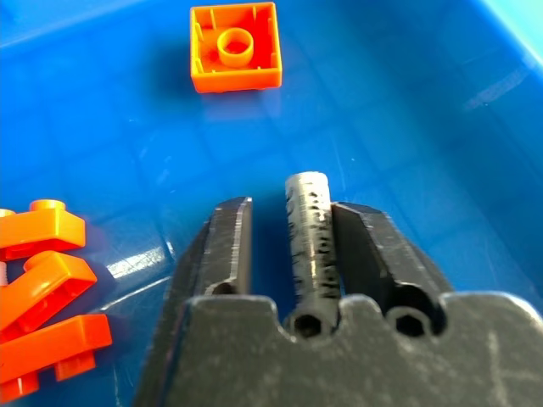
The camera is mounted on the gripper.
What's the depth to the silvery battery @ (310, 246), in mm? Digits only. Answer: 95
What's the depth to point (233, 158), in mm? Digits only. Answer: 118
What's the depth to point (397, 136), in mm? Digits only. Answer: 120
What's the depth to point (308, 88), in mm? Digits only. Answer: 127
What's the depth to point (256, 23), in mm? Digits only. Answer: 123
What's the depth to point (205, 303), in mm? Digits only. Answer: 56
